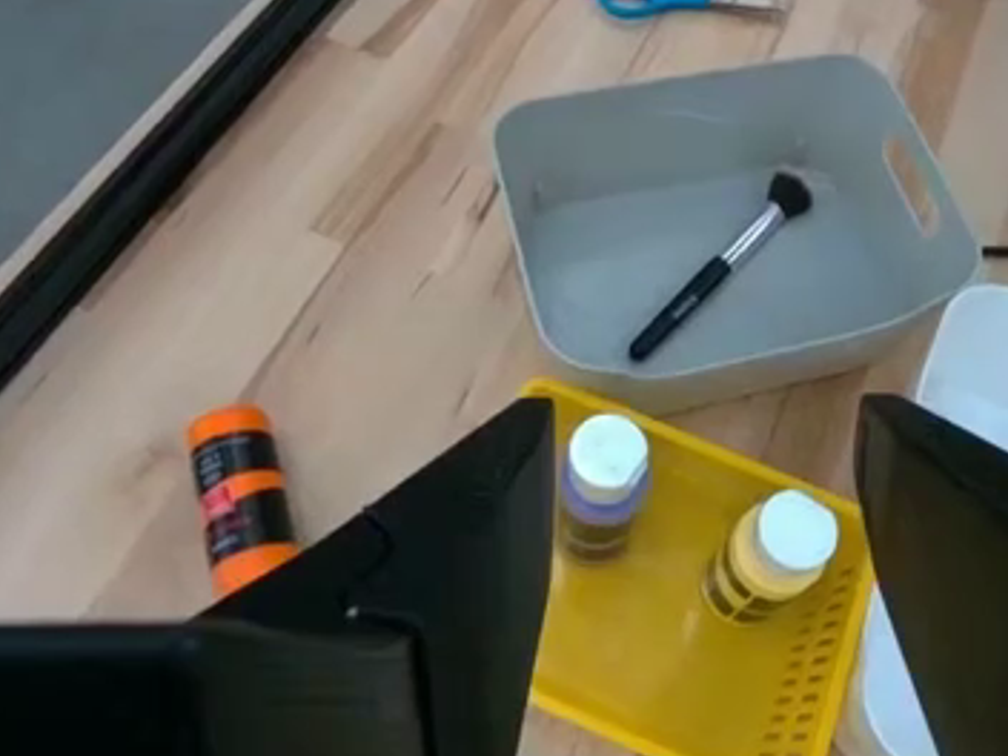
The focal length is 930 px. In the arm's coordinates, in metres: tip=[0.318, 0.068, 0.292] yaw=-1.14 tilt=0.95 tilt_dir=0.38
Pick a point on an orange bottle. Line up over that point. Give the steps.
Orange bottle: at (250, 542)
Spot straight below the gripper: (623, 746)
Offset right in the image ≈ -0.146 m
Offset up in the image ≈ 0.073 m
Image right, in the arm's axes = (cos(yaw), sin(yaw)) = (cos(-1.14), sin(-1.14)) = (0.418, -0.909)
Image up, in the arm's axes = (-sin(yaw), cos(yaw)) = (0.909, 0.418)
Move = offset right × image right + offset up × image up = -0.146 × (0.418, -0.909) + 0.073 × (0.909, 0.418) = (0.005, 0.163) m
Target = tip + move = (0.318, 0.068) + (0.005, 0.163) = (0.323, 0.231) m
Length of the move = √(0.005² + 0.163²) = 0.163 m
Lined up already (within 0.02 m)? 0.163 ≥ 0.02, so no
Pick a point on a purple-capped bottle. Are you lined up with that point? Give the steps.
Purple-capped bottle: at (608, 448)
Spot straight below the gripper: (623, 746)
Offset right in the image ≈ -0.009 m
Offset up in the image ≈ 0.087 m
Image right, in the arm's axes = (cos(yaw), sin(yaw)) = (cos(-1.14), sin(-1.14)) = (0.418, -0.909)
Image up, in the arm's axes = (-sin(yaw), cos(yaw)) = (0.909, 0.418)
Move = offset right × image right + offset up × image up = -0.009 × (0.418, -0.909) + 0.087 × (0.909, 0.418) = (0.075, 0.045) m
Target = tip + move = (0.318, 0.068) + (0.075, 0.045) = (0.393, 0.113) m
Length of the move = √(0.075² + 0.045²) = 0.087 m
Lined up (within 0.02 m)? 0.087 ≥ 0.02, so no
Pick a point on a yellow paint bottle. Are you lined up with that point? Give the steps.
Yellow paint bottle: at (766, 568)
Spot straight below the gripper: (623, 746)
Offset right in the image ≈ 0.046 m
Offset up in the image ≈ 0.049 m
Image right, in the arm's axes = (cos(yaw), sin(yaw)) = (cos(-1.14), sin(-1.14)) = (0.418, -0.909)
Image up, in the arm's axes = (-sin(yaw), cos(yaw)) = (0.909, 0.418)
Move = offset right × image right + offset up × image up = 0.046 × (0.418, -0.909) + 0.049 × (0.909, 0.418) = (0.064, -0.021) m
Target = tip + move = (0.318, 0.068) + (0.064, -0.021) = (0.382, 0.047) m
Length of the move = √(0.064² + (-0.021)²) = 0.067 m
Lined up (within 0.02 m)? 0.067 ≥ 0.02, so no
